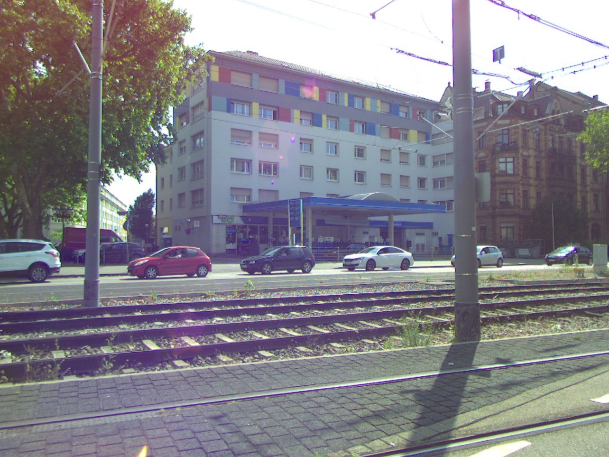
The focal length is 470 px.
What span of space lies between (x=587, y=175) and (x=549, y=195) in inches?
778

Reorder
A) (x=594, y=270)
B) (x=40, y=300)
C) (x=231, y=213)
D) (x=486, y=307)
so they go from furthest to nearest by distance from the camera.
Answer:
(x=231, y=213), (x=594, y=270), (x=486, y=307), (x=40, y=300)

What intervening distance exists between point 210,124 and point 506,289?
112 ft

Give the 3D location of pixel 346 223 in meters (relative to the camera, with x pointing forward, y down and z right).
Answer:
(53.07, -0.52, 4.51)

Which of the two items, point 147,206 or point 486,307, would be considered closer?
point 486,307

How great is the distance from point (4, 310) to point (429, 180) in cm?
5873

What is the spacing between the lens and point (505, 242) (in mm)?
52541

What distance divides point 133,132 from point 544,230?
43.2m

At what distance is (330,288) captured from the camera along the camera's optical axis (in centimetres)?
1511

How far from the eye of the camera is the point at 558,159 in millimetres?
61521

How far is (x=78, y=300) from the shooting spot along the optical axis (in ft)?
35.9

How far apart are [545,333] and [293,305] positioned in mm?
5156

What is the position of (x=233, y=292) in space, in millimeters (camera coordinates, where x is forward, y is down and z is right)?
(13502, 1799, -2087)

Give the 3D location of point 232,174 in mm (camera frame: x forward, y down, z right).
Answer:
(45400, -5098, -7144)

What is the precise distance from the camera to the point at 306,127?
51.0m

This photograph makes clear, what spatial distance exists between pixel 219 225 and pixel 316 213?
38.4 feet

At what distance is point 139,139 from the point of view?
92.2 ft

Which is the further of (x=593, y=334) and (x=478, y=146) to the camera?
(x=478, y=146)

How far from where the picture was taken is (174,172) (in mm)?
51265

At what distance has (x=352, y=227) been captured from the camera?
54834 mm

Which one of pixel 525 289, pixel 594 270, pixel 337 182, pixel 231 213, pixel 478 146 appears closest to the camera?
pixel 525 289

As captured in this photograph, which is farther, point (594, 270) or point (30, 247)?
point (594, 270)

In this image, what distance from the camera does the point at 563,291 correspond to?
53.5 feet
